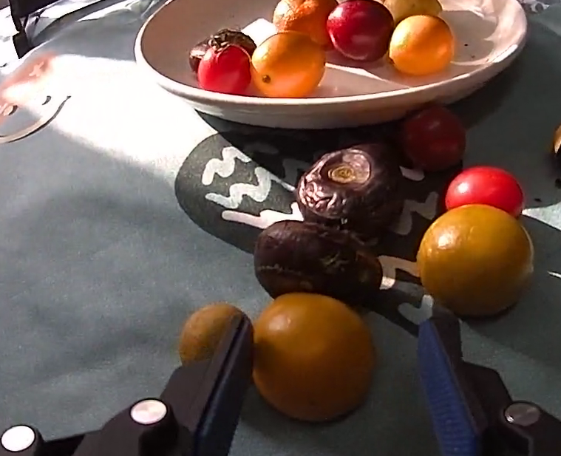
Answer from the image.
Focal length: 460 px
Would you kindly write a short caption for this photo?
A gripper reaches toward colorful produce on a sunlit patterned cloth, with a plate of more behind.
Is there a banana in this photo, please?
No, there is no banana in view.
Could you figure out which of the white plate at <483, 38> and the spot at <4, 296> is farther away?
The white plate at <483, 38>
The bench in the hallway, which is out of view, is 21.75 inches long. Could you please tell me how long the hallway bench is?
21.75 inches
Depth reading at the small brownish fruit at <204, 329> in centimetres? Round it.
14 centimeters
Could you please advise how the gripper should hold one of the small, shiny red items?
Gently, without squeezing hard
